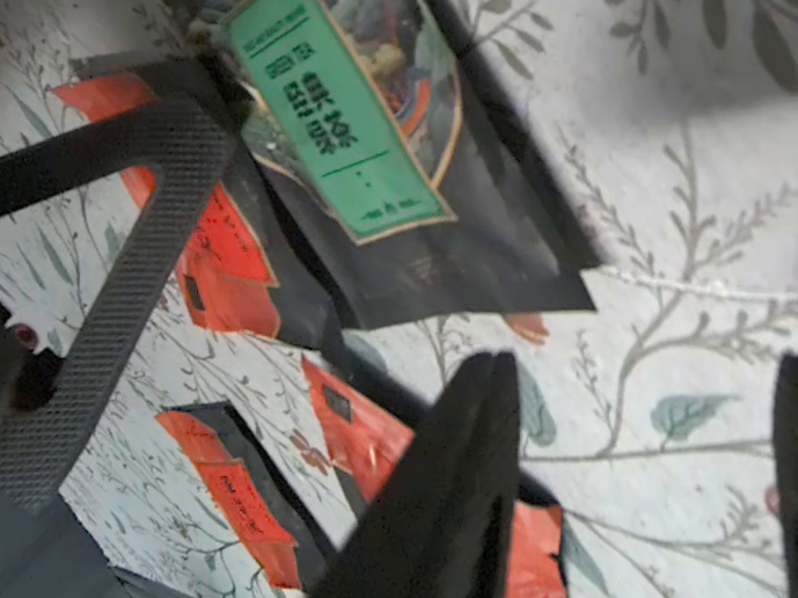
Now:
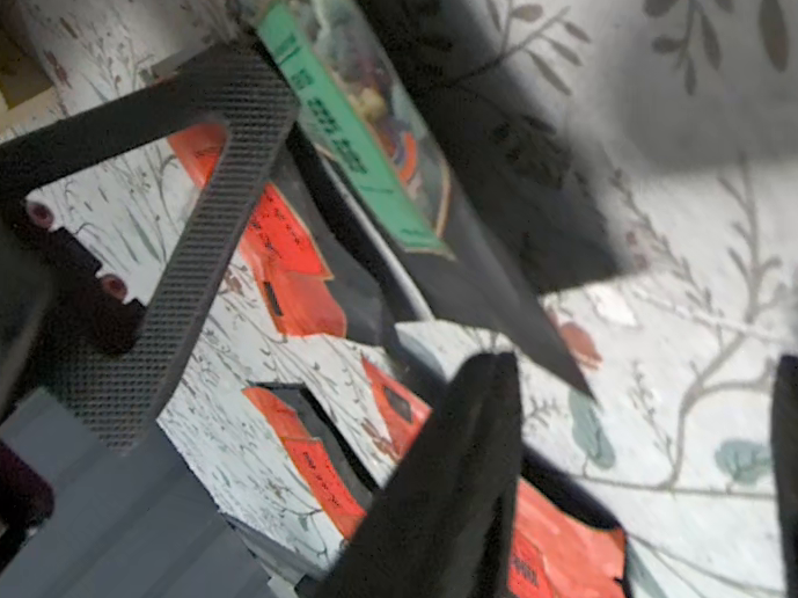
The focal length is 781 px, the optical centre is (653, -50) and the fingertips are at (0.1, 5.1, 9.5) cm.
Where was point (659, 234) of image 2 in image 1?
[608, 205]
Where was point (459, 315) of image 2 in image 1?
[407, 308]
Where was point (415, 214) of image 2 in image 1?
[406, 174]
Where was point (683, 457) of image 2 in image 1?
[622, 421]
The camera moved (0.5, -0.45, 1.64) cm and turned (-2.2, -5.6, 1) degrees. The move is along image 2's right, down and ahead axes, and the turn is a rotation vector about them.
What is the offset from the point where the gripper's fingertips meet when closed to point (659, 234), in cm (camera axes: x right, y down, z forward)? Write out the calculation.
In image 1: (608, 205)
Lens distortion: small
With the camera's turn undone = (608, 205) rotated by (2.2, 5.6, -1) degrees = (689, 172)
Shift in y = 172 − 234 = -62 px
Pixels from centre = 172 − (-50) = 222 px
Depth = (focal length × move down − pixels from centre × move ahead) / shift = (781 × (-0.45) − 222 × 1.64) / (-62) = (-351.45 − 364.08) / (-62) = -715.53 / (-62) = 11.5 cm
Right of the camera ≈ 0.1 cm
Down from the camera ≈ 3.9 cm
Offset = (right, down, depth) − fingertips = (0.1, 3.9, 11.5) − (0.1, 5.1, 9.5) = (0.0, -1.2, 2.0) cm
Would the fingertips close on that exact spot? no
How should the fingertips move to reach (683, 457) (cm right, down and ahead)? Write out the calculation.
In image 1: (622, 421)
Lens distortion: small
With the camera's turn undone = (622, 421) rotated by (2.2, 5.6, -1) degrees = (706, 381)
Shift in y = 381 − 457 = -76 px
Pixels from centre = 381 − (-50) = 431 px
Depth = (focal length × move down − pixels from centre × move ahead) / shift = (781 × (-0.45) − 431 × 1.64) / (-76) = (-351.45 − 706.84) / (-76) = -1058.29 / (-76) = 13.9 cm
Right of the camera ≈ 0.6 cm
Down from the camera ≈ 8.4 cm
Offset = (right, down, depth) − fingertips = (0.6, 8.4, 13.9) − (0.1, 5.1, 9.5) = (0.5, 3.3, 4.4) cm
Would the fingertips close on that exact spot? no
